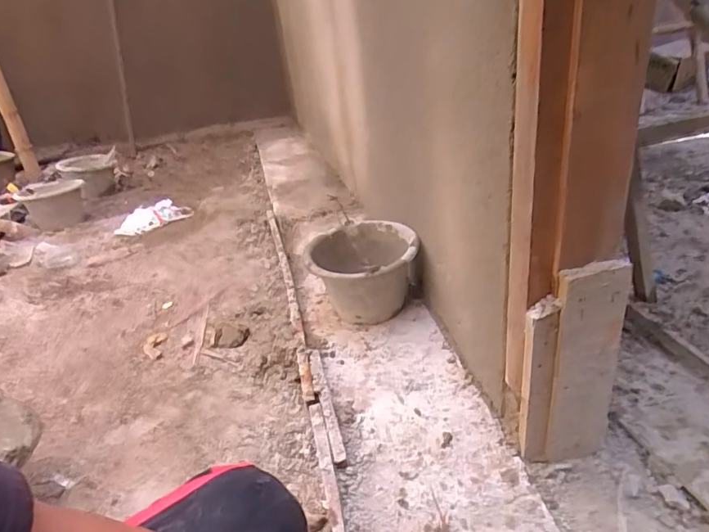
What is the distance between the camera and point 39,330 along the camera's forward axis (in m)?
1.252

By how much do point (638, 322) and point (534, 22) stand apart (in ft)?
2.814

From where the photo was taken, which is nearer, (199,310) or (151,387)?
(151,387)

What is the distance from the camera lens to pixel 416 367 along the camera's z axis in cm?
93.5

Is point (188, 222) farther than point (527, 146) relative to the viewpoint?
Yes

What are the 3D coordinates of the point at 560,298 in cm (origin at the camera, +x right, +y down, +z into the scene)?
(26.5, 4.2, 61.2)

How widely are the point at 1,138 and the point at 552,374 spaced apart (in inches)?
103.66

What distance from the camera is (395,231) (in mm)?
1115

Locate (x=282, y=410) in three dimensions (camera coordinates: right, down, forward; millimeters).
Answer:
(-137, 275, 920)

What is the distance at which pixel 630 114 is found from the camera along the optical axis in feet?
1.746

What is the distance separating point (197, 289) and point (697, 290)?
1.375 m

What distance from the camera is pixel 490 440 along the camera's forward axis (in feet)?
2.532

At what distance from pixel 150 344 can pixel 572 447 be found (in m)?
0.926

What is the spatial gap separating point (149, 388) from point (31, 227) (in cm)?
127.8

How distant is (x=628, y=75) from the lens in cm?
50.0

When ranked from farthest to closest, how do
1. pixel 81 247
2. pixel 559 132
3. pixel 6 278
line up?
1. pixel 81 247
2. pixel 6 278
3. pixel 559 132

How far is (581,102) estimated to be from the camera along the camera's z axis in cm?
52.0

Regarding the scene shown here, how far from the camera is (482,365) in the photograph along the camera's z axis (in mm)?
840

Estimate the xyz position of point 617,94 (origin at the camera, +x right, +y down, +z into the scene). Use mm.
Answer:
(283, -185, 513)

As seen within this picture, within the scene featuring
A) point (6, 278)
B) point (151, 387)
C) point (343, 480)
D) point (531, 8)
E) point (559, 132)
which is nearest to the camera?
point (531, 8)

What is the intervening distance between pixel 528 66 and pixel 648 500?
0.643m

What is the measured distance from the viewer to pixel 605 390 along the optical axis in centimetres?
69.0
